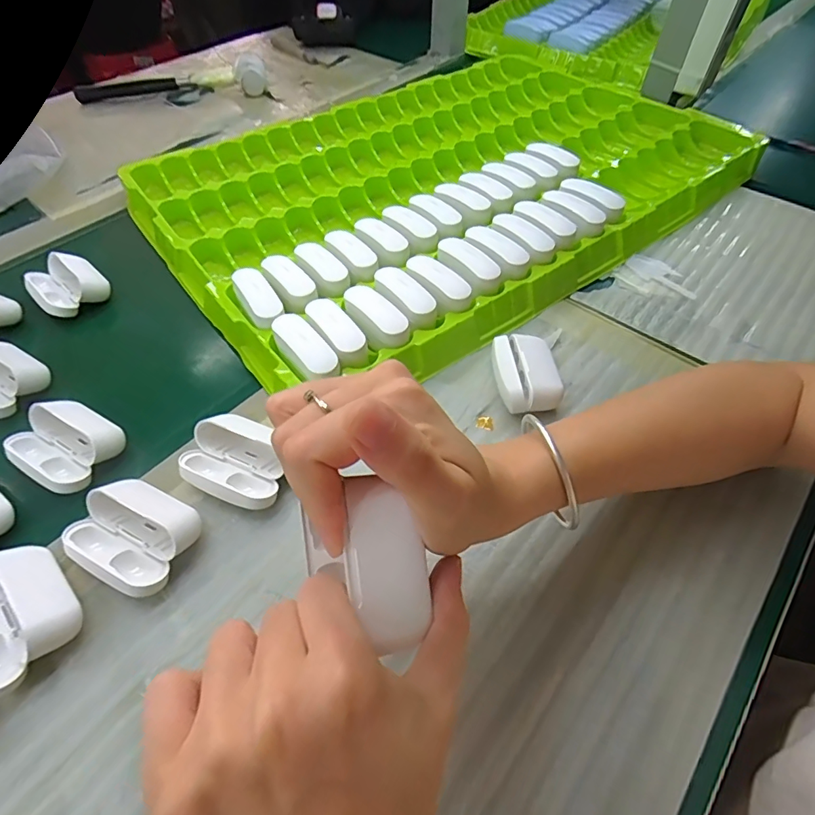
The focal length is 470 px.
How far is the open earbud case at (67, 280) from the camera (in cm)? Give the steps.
Edges: (51, 251), (96, 303)
Actual span ≈ 6.0 cm
Span in the image = √((96 − 51)² + (303 − 251)²) = 69 px
Distance from the camera = focal length × actual span ÷ span in the image = 470 × 6.0 ÷ 69 = 40.9 cm
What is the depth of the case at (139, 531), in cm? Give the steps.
Edges: (87, 493), (181, 553)
Actual span ≈ 6.3 cm
Span in the image = √((181 − 87)² + (553 − 493)²) = 112 px
Distance from the camera = focal length × actual span ÷ span in the image = 470 × 6.3 ÷ 112 = 26.4 cm
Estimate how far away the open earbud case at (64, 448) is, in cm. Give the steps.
Edges: (33, 403), (107, 461)
Actual span ≈ 6.3 cm
Span in the image = √((107 − 33)² + (461 − 403)²) = 94 px
Distance from the camera = focal length × actual span ÷ span in the image = 470 × 6.3 ÷ 94 = 31.5 cm
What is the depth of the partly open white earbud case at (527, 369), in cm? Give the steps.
Edges: (522, 334), (522, 415)
Actual span ≈ 5.8 cm
Span in the image = 415 − 334 = 81 px
Distance from the camera = focal length × actual span ÷ span in the image = 470 × 5.8 ÷ 81 = 33.7 cm
